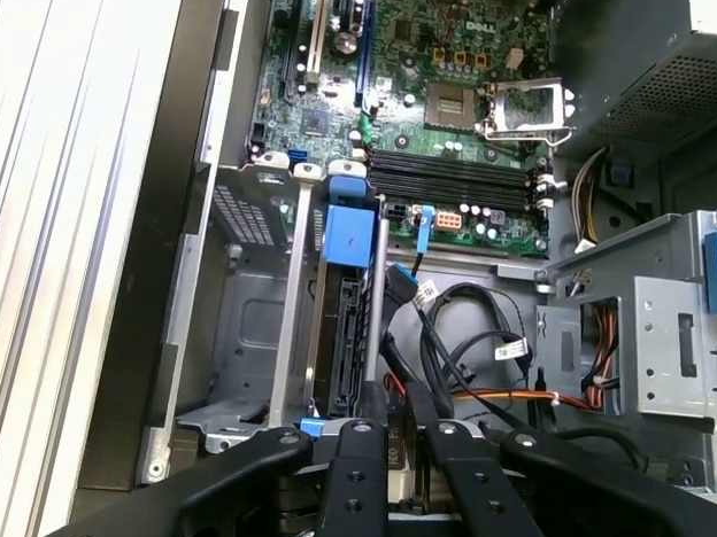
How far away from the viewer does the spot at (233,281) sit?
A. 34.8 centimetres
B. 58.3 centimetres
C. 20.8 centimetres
A.
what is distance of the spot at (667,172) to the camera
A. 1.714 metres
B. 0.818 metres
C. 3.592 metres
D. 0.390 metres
D.
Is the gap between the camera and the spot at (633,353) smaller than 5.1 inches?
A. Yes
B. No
B.
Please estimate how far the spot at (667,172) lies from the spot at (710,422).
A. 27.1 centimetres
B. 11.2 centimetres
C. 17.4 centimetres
A.
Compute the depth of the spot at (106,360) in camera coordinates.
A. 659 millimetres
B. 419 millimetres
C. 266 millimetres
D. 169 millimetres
D.
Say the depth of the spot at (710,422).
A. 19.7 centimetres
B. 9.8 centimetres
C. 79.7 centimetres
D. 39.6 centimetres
A.
